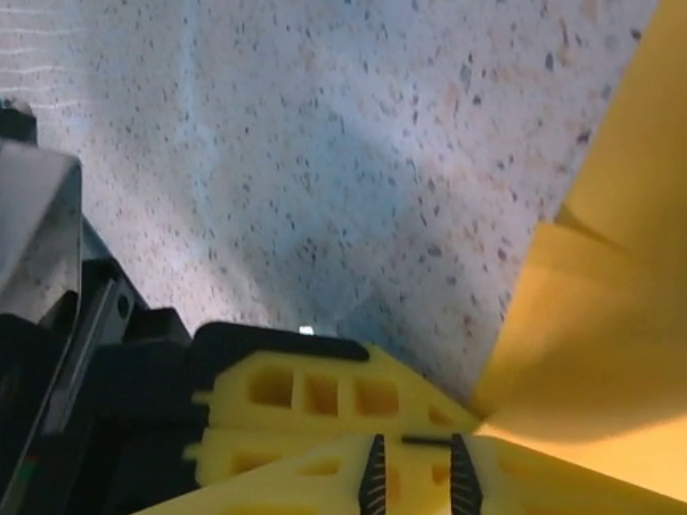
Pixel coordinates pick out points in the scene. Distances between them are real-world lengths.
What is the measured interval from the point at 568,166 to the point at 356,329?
0.288 feet

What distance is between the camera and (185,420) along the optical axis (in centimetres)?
12.9

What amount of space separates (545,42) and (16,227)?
91mm

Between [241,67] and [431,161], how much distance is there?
8.9 cm

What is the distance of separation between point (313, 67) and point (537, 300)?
0.089 meters

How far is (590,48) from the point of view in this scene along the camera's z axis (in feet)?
0.337

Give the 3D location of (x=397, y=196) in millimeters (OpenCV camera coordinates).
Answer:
(14, -15, 154)

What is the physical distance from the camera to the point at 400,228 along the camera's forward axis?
15.5 centimetres

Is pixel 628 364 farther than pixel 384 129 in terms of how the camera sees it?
No

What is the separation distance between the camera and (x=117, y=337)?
163mm

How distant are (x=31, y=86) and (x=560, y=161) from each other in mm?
420

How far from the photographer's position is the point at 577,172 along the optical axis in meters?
0.110

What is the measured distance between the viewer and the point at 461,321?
0.145 metres

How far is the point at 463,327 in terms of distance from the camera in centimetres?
14.5

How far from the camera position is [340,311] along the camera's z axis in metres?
0.186

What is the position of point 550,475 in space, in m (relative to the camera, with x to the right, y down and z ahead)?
(0.024, 0.026, 0.072)

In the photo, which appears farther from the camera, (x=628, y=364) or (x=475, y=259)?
(x=475, y=259)

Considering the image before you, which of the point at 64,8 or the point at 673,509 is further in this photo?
the point at 64,8

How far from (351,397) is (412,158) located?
56 millimetres

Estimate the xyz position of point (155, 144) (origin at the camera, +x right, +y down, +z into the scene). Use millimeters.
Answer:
(-80, -49, 275)

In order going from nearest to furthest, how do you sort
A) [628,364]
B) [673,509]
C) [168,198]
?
[673,509] < [628,364] < [168,198]

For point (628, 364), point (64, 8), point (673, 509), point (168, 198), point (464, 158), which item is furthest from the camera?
point (64, 8)

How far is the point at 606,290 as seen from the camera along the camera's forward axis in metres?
0.111
